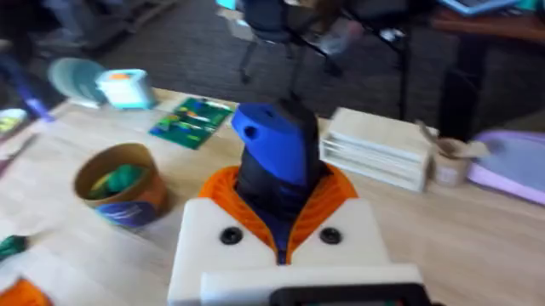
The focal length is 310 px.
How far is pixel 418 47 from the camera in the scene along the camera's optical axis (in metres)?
2.91

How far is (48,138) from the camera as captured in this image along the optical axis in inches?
32.08

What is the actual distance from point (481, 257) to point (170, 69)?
3055 millimetres

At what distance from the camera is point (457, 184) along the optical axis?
532mm

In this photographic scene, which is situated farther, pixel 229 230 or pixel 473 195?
pixel 473 195

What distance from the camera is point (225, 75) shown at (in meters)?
2.81

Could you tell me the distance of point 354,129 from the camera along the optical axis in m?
0.61

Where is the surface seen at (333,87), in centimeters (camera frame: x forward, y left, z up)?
(249.7, -45.9, 49.5)

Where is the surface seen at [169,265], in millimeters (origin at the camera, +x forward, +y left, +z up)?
(496, 170, -187)

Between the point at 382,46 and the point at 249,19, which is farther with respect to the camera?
the point at 382,46

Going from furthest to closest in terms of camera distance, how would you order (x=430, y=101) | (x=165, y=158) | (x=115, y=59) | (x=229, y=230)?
(x=115, y=59) > (x=430, y=101) > (x=165, y=158) > (x=229, y=230)

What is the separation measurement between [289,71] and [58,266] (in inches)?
94.76

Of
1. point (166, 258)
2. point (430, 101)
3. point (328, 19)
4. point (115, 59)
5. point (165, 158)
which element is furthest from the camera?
point (115, 59)

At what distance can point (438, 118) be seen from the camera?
1623mm

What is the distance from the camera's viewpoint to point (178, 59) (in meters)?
3.18

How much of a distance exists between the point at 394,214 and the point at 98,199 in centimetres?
50.2

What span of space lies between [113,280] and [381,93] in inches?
88.01

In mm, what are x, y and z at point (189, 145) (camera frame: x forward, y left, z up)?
(714, 198, 7)

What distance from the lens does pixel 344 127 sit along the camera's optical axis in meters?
0.62

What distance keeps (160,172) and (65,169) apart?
0.787ft

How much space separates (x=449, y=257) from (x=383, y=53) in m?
2.67

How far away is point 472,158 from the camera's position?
501 millimetres
